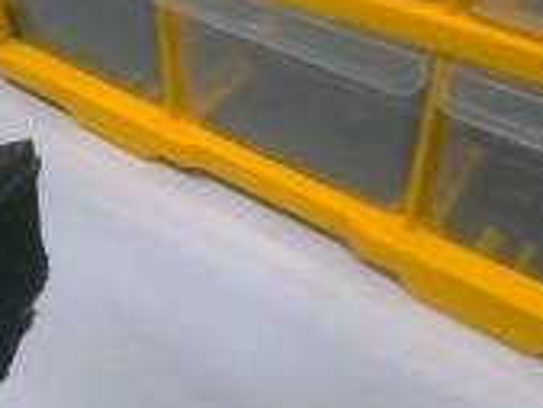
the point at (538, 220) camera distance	24.4 centimeters
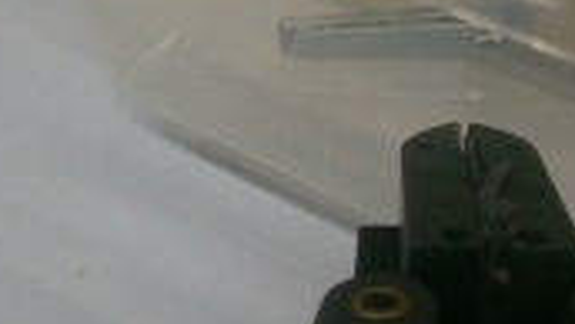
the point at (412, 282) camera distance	7.3 centimeters
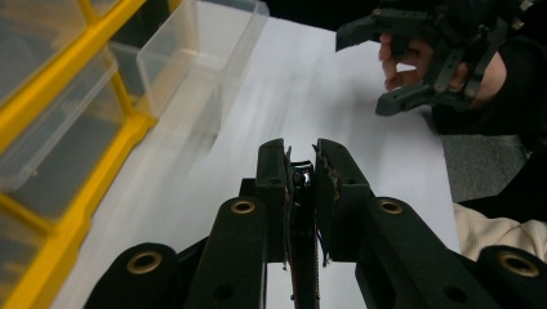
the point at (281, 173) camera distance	8.3 centimeters
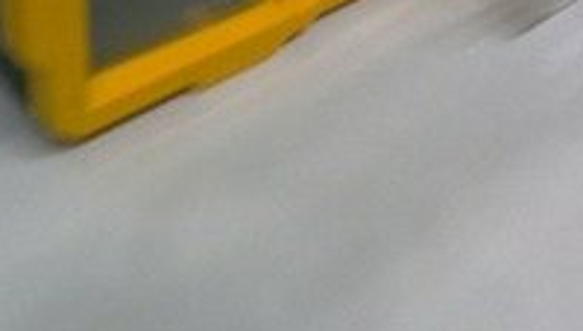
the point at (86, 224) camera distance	24.3 centimeters
